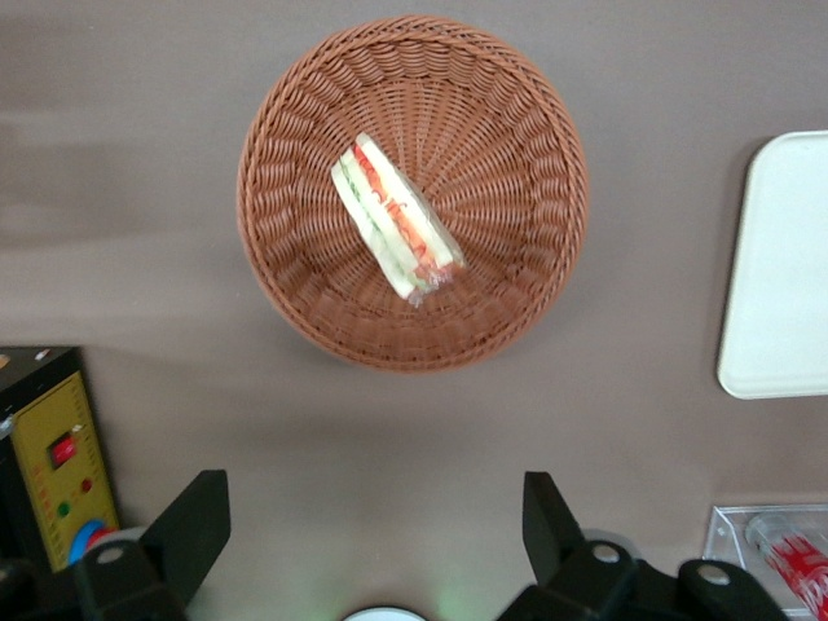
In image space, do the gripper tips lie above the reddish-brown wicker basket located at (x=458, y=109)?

no

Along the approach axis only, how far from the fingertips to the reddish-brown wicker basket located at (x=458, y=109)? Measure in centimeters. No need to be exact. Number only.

30

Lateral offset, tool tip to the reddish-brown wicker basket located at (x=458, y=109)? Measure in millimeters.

49 right

